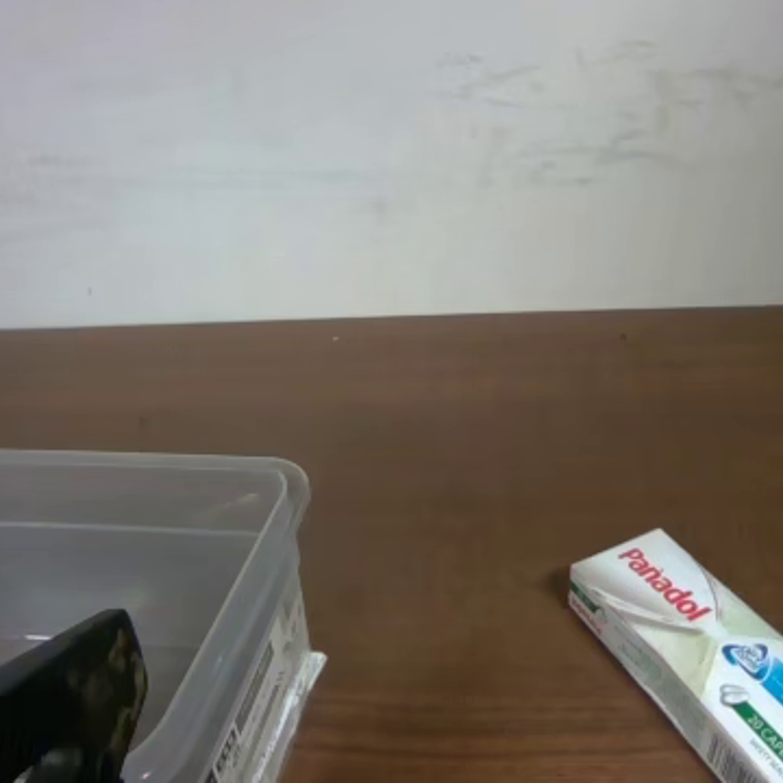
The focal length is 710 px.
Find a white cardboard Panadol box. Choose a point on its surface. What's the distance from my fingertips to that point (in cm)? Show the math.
Where the fingertips would meet: at (479, 648), depth ≈ 9.5 cm
White cardboard Panadol box: at (771, 721), depth ≈ 23.7 cm
Forward = object depth - fingertip depth = 23.7 - 9.5 = 14.2 cm
Right of the fingertips ≈ 9.8 cm
Down from the fingertips ≈ 7.7 cm
Total distance = sqrt(forward^2 + right^2 + down^2) = sqrt(14.2^2 + 9.8^2 + 7.7^2) = 18.9 cm
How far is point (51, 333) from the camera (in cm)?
62.6
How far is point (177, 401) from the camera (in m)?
0.51
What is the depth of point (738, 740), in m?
0.23
